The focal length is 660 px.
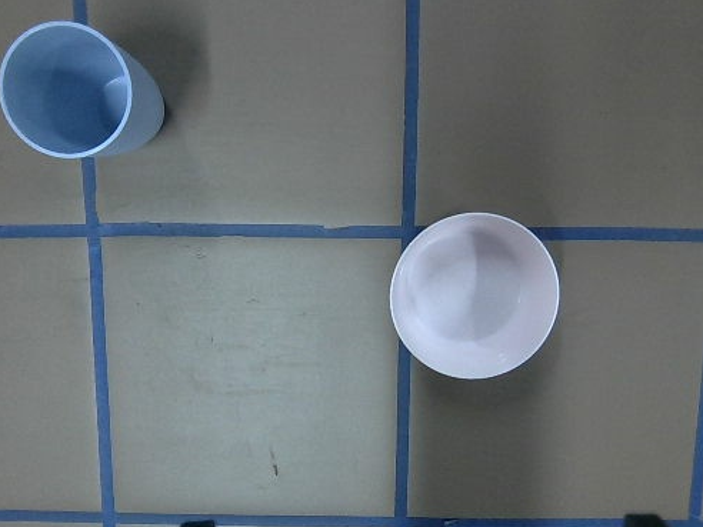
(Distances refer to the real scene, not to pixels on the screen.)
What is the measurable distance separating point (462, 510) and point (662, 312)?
0.728ft

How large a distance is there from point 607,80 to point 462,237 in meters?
0.15

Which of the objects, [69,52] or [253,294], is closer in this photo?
[69,52]

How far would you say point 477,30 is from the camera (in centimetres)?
48.1

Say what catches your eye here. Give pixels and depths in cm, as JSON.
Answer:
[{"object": "pale pink bowl", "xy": [475, 296], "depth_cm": 50.0}]

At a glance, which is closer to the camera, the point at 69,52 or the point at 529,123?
the point at 69,52

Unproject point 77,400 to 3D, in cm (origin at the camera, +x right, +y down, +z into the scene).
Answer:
(-21.6, 10.9, 52.3)

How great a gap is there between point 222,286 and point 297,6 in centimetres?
21.2

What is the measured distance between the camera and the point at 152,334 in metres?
0.52

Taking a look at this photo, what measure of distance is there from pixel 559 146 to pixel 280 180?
0.680 ft

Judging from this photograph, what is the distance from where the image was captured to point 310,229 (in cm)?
50.2

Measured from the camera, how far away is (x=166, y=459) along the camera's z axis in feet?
1.73

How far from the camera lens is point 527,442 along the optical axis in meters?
0.52

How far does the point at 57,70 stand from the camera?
0.45m

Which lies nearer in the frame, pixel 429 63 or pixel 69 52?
pixel 69 52

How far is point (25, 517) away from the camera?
53.7 centimetres

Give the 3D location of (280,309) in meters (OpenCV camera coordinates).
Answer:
(-0.054, 0.035, 0.510)

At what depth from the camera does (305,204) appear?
0.50 meters
